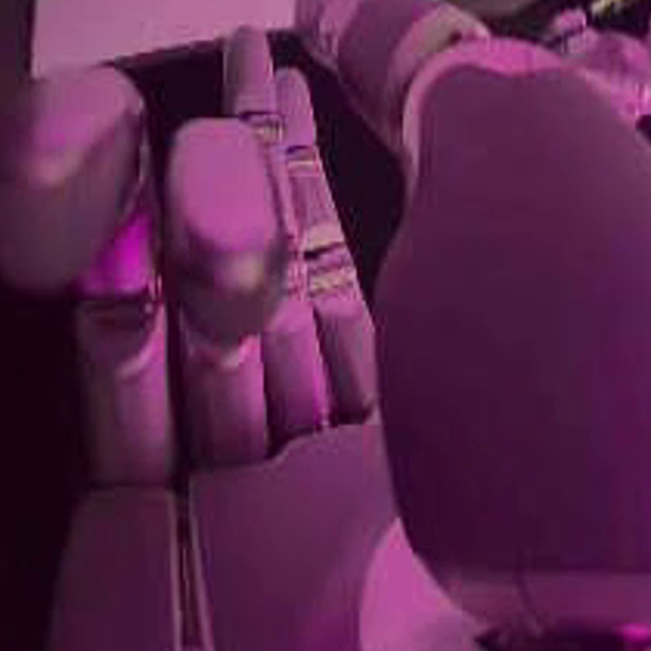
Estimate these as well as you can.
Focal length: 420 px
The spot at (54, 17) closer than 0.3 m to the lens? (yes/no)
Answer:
Yes.
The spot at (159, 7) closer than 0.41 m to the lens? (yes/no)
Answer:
Yes.
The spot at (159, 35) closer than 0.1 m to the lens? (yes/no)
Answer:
No.
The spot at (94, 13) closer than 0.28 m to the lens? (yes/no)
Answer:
Yes.
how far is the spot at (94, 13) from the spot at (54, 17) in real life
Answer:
Roughly 20 mm.
